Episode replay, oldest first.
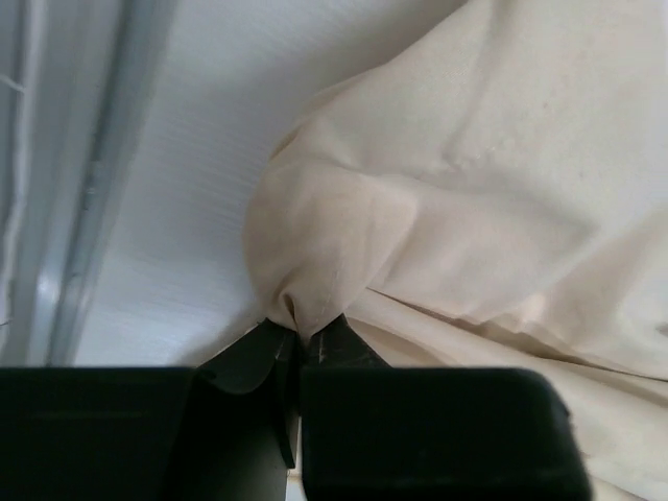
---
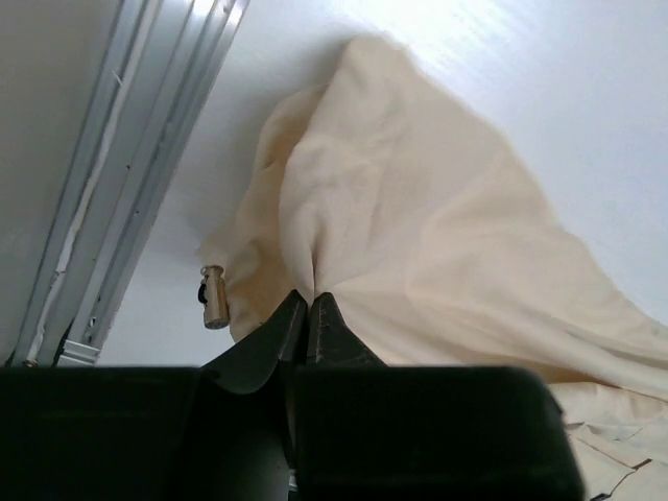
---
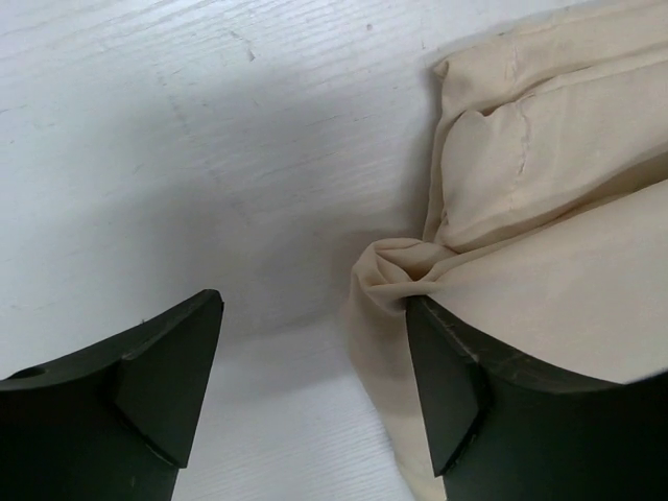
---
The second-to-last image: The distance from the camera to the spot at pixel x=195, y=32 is 214mm.
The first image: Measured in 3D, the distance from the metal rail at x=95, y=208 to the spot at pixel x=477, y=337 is 148mm.
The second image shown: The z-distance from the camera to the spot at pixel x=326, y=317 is 113mm.
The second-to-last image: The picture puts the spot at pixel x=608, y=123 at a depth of 263mm.
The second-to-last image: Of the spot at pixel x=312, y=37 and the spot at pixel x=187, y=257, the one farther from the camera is the spot at pixel x=187, y=257.
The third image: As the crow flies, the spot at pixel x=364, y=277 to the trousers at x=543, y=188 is 73mm.
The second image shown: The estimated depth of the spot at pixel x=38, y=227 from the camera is 269mm.
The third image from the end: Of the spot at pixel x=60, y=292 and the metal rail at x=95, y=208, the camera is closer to the metal rail at x=95, y=208.
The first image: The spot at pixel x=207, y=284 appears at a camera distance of 171mm.
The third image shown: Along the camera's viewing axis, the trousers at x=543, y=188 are 147mm out.
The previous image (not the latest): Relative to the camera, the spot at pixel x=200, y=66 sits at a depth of 223mm.
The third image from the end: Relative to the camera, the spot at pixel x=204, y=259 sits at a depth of 162mm.
